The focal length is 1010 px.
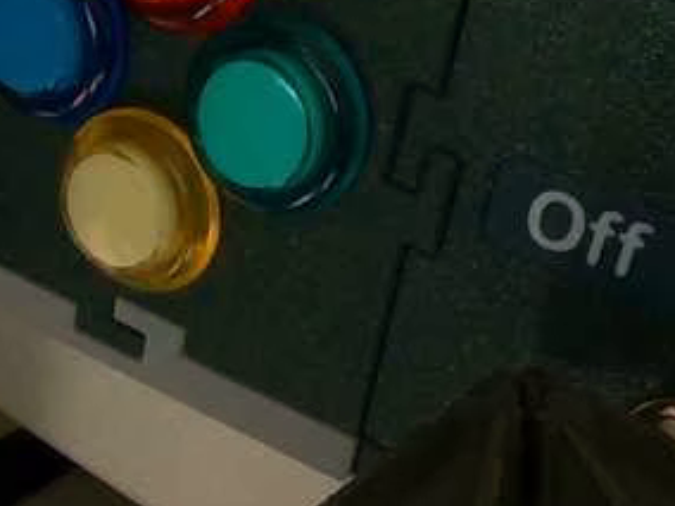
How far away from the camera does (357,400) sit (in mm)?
173

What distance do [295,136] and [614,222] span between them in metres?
0.05

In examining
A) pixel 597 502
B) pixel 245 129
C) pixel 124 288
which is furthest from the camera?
pixel 124 288

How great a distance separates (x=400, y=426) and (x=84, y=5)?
3.47 inches

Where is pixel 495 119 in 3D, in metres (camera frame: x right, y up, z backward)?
(0.024, 0.020, -0.148)

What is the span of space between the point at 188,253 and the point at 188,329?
1.7 centimetres

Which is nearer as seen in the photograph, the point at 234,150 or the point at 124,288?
the point at 234,150

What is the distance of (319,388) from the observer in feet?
0.58

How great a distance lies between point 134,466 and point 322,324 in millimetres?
179

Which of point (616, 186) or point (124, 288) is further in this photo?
point (124, 288)

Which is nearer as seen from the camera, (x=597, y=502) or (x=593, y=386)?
(x=597, y=502)

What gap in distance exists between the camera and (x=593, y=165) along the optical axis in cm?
14.2

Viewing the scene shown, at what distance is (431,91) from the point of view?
15.2 centimetres

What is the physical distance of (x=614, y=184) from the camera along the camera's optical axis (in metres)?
0.14

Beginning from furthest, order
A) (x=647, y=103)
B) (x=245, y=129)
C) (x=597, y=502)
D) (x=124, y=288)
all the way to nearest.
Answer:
(x=124, y=288)
(x=245, y=129)
(x=647, y=103)
(x=597, y=502)

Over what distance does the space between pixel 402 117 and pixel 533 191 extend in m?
0.02

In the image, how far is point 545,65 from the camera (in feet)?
0.46

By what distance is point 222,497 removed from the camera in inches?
12.44

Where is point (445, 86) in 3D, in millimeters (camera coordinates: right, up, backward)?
(17, 25, -150)

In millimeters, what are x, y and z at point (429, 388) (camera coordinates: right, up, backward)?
(16, -22, -166)

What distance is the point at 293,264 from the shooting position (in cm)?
17.3

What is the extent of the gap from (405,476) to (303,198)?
7.0cm

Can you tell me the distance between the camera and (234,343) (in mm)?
183
